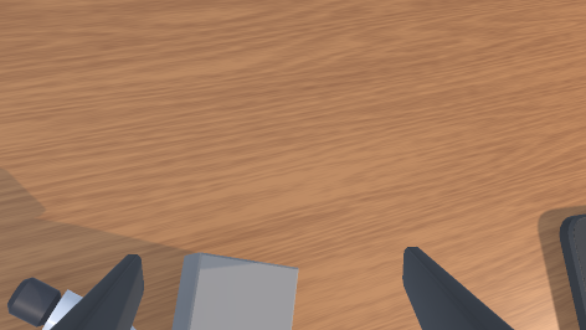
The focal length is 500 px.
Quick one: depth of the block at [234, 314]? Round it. Close to 16 centimetres.
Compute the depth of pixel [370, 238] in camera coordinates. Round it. That's 22 centimetres.
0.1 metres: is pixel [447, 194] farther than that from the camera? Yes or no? Yes
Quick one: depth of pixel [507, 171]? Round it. 26 centimetres from the camera.
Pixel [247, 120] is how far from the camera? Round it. Its depth is about 21 centimetres.
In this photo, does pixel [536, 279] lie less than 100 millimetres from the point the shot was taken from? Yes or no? No
